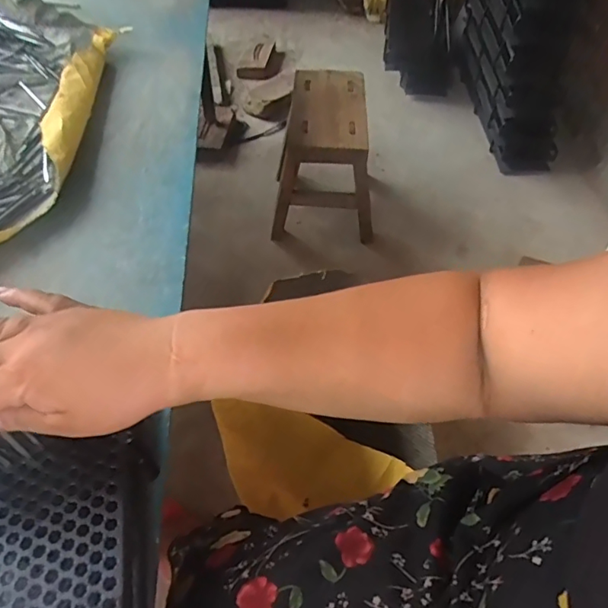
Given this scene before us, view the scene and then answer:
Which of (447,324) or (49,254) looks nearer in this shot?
(447,324)

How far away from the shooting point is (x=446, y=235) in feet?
4.465

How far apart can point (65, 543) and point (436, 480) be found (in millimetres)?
273

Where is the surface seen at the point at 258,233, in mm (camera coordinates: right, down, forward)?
(-110, -172, 1248)

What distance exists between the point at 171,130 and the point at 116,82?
15.8 centimetres

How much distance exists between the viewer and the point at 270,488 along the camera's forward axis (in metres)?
0.718

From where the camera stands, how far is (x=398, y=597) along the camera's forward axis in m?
0.354

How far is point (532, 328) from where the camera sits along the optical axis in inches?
11.42

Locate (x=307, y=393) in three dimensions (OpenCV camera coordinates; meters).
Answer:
(0.002, 0.058, 0.330)

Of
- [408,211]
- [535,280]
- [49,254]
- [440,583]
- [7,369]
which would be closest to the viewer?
[7,369]

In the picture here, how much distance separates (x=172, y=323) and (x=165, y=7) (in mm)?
915

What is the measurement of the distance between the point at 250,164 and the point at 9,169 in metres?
0.780

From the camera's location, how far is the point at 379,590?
359 millimetres

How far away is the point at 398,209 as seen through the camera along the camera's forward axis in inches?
54.02

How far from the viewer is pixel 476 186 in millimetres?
1383

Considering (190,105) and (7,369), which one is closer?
(7,369)

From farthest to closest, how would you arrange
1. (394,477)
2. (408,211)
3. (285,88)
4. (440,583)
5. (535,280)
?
(285,88)
(408,211)
(394,477)
(440,583)
(535,280)

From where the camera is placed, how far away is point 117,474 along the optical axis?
361 millimetres

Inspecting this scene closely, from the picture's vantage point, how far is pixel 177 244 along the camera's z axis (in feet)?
1.987

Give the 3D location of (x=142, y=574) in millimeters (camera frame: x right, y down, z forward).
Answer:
(-112, 188, 357)

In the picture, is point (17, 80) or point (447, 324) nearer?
point (447, 324)

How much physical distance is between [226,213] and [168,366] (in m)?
0.999

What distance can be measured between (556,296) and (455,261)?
3.528 feet
